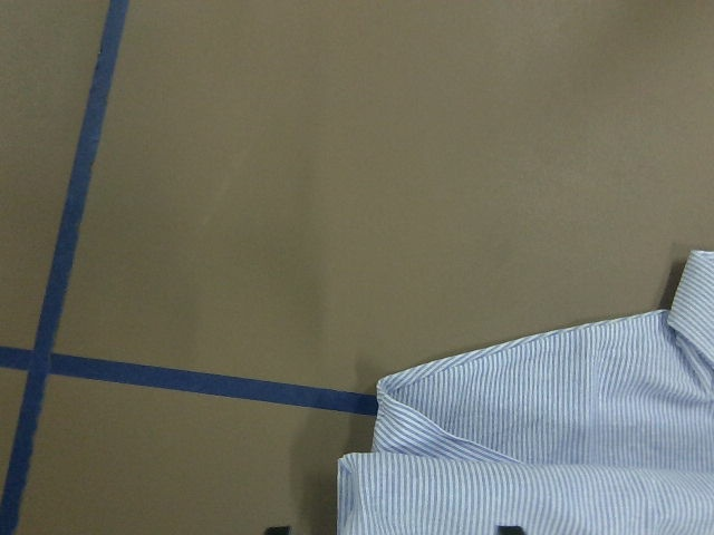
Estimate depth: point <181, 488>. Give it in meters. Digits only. 0.24
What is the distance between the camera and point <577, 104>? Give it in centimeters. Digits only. 29
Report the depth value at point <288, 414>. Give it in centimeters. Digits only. 25
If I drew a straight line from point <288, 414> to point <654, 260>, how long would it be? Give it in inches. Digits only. 8
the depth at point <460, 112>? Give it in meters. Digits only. 0.28
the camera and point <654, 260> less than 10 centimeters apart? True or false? false
